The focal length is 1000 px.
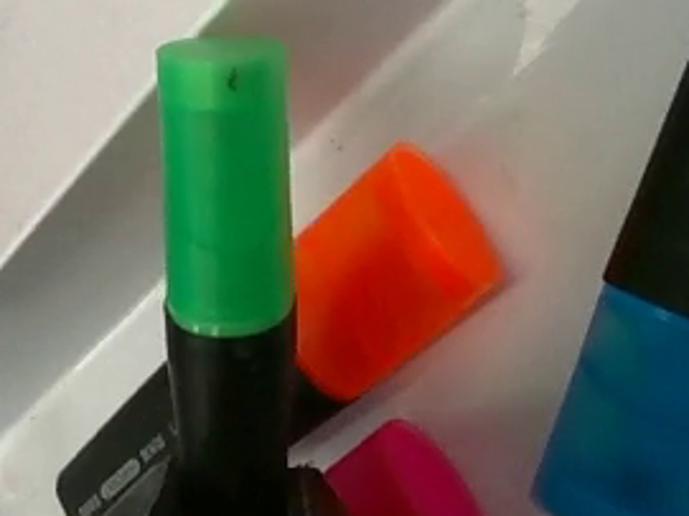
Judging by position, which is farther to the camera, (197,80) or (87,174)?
(87,174)

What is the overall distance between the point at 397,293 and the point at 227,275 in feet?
0.124

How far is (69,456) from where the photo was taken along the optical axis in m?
0.206

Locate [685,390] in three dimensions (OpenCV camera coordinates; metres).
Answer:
(0.040, 0.016, 0.119)

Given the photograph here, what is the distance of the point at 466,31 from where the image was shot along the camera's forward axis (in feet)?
0.501

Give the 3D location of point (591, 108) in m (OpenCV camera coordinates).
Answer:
(0.034, -0.020, 0.142)

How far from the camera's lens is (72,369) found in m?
0.203

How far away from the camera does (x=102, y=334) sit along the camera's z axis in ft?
0.643

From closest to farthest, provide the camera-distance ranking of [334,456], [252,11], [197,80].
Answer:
1. [197,80]
2. [252,11]
3. [334,456]

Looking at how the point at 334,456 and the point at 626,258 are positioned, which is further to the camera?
the point at 334,456

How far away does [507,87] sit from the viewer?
5.87 inches

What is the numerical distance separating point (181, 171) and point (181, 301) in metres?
0.015

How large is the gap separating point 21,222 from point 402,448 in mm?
115

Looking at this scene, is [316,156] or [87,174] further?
[316,156]

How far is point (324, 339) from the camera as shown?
0.495ft

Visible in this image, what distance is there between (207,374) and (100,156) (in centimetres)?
4.5

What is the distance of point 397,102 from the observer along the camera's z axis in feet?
0.525

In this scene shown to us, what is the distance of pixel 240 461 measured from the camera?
0.124 metres

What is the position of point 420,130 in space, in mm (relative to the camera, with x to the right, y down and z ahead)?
(11, -19, 158)

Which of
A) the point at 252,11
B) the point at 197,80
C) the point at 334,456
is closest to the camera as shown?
the point at 197,80

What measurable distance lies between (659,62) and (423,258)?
0.040m

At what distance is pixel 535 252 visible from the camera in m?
0.147
